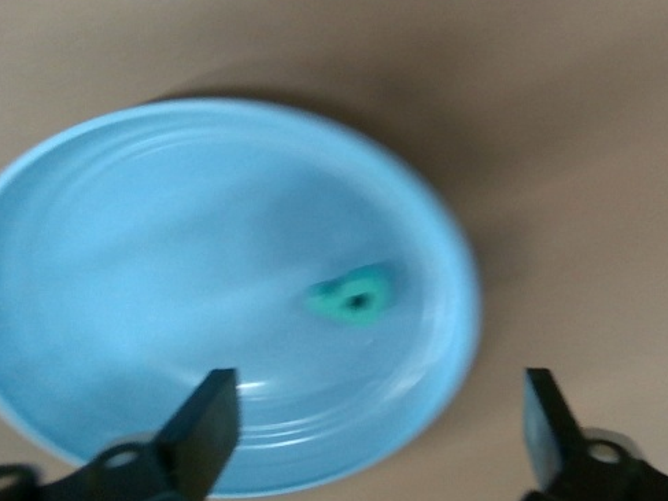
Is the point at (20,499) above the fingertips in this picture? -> No.
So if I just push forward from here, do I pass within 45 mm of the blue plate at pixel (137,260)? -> No.
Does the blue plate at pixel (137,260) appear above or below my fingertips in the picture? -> Above.
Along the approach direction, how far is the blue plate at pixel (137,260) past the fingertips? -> Roughly 0.051 m.
